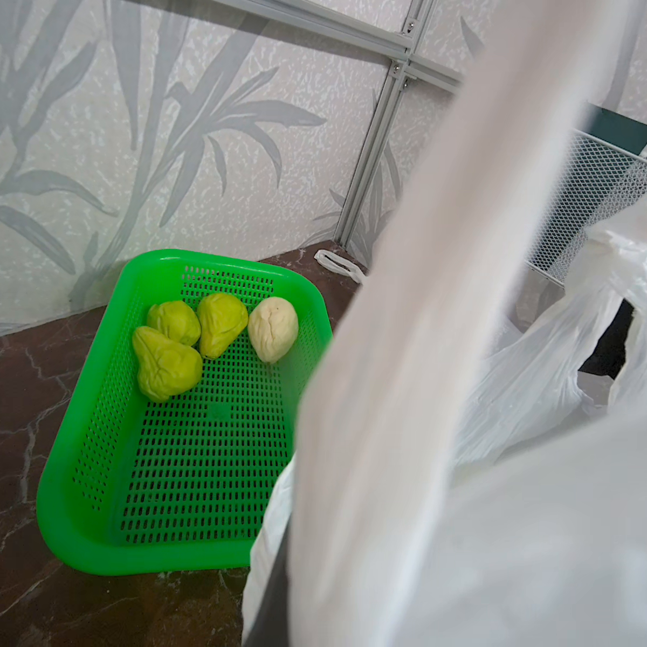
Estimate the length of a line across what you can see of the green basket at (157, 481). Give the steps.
Real span ≈ 37.9 cm
Edge pixels: (125, 574), (244, 261)
Span in the image = √((244 - 125)² + (574 - 261)²) = 335 px
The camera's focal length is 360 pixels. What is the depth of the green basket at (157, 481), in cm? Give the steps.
Distance from the camera = focal length · real span / span in the image = 360 · 37.9 / 335 = 40.7 cm
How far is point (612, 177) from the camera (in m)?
0.514
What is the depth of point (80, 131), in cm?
42.1
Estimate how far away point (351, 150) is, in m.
0.796
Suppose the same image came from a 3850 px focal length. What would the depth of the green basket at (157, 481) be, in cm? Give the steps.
Distance from the camera = focal length · real span / span in the image = 3850 · 37.9 / 335 = 435.6 cm
